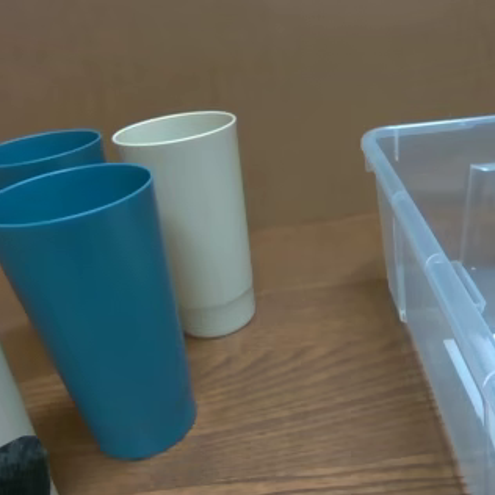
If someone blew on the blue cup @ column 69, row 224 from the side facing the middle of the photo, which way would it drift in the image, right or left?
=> left
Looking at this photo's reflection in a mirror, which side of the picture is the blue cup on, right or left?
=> right
